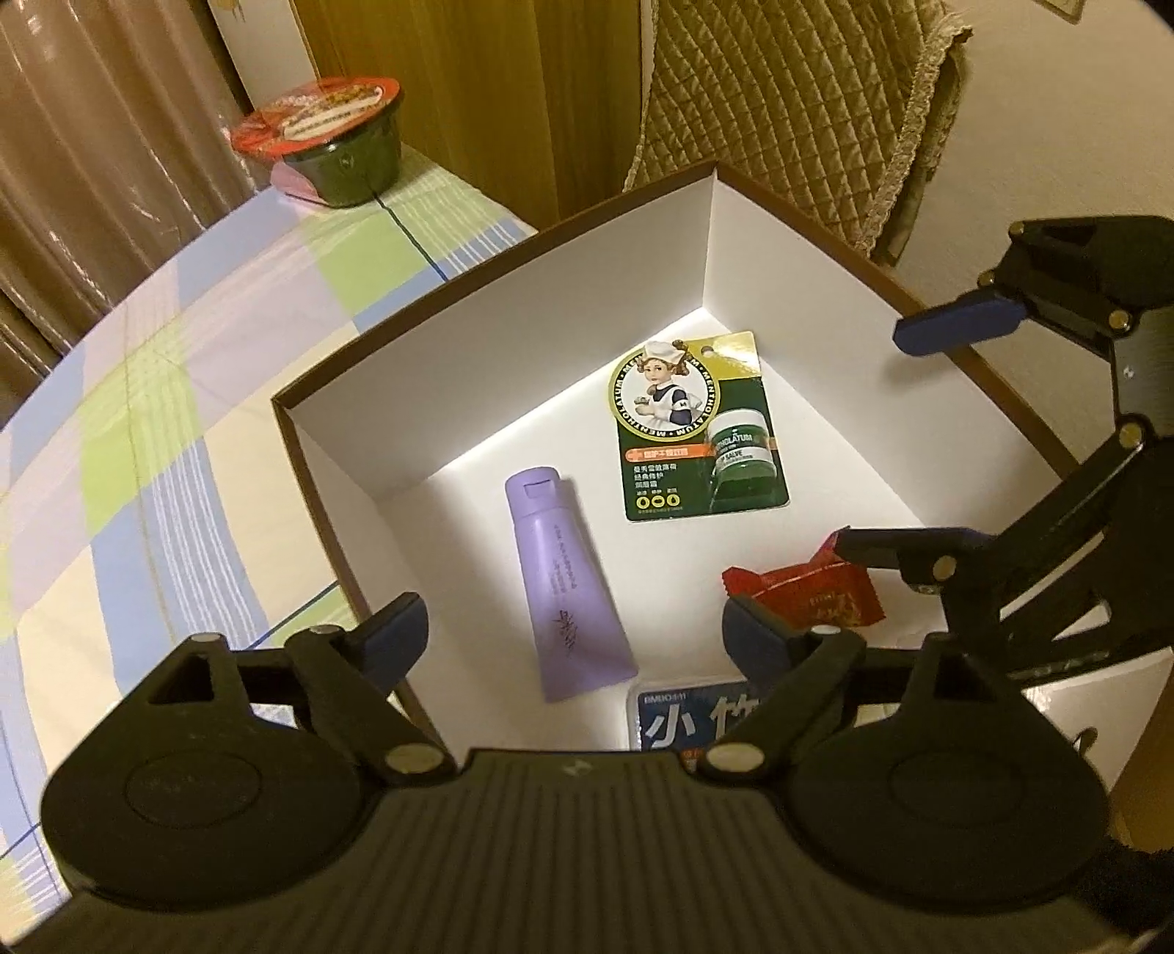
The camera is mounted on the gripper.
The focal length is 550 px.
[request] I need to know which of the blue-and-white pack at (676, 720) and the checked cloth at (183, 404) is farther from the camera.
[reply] checked cloth
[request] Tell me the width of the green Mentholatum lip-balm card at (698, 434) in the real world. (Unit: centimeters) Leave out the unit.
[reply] 8.5
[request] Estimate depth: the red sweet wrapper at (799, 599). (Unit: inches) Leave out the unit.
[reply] 9.1
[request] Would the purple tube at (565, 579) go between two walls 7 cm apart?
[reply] yes
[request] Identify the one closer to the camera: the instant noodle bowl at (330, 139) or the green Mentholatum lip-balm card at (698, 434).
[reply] green Mentholatum lip-balm card
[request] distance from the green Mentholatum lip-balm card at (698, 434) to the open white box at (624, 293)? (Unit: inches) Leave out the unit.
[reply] 3.5
